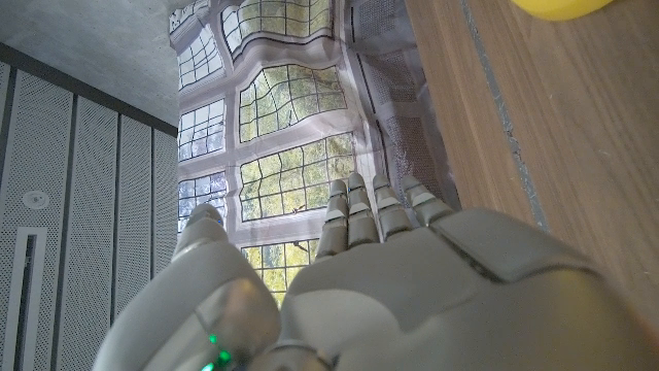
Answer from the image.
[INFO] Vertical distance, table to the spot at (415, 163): 79mm
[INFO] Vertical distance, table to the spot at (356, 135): 197mm
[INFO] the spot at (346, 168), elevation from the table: 235mm
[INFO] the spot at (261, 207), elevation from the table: 485mm
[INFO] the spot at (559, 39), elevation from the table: 0mm
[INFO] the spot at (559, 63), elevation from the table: 0mm
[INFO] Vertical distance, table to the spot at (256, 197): 498mm
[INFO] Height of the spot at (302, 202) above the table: 360mm
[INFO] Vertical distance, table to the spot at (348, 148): 221mm
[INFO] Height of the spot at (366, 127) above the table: 170mm
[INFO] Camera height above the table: 168mm
